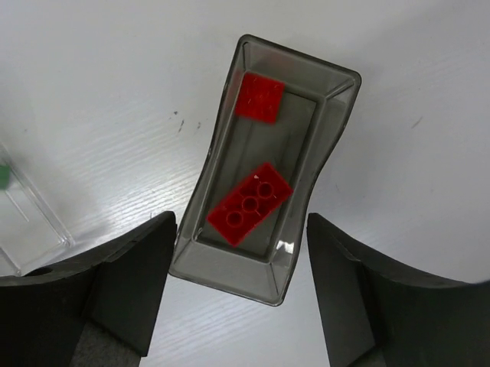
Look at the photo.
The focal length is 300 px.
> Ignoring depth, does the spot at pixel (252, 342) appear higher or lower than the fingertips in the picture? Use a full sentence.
The spot at pixel (252, 342) is lower in the picture.
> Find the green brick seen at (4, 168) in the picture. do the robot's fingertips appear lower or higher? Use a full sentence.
The robot's fingertips are lower in the picture.
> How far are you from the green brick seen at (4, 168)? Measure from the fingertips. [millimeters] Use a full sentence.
Measured from the fingertips, the green brick seen at (4, 168) is 225mm away.
